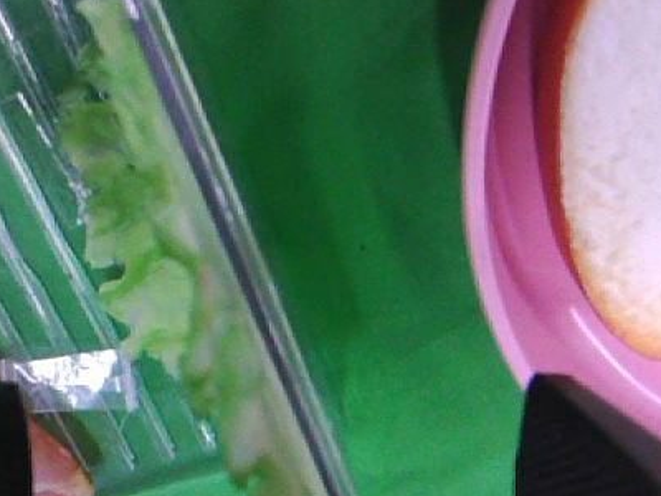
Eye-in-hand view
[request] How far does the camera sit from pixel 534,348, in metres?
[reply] 0.164 metres
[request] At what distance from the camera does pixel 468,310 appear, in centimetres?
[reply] 19.0 centimetres
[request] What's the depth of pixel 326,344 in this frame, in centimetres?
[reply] 19.3 centimetres
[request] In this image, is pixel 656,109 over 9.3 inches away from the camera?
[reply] nope
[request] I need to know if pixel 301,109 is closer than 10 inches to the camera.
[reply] yep
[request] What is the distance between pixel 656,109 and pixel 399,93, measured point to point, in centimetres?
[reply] 4.7 centimetres
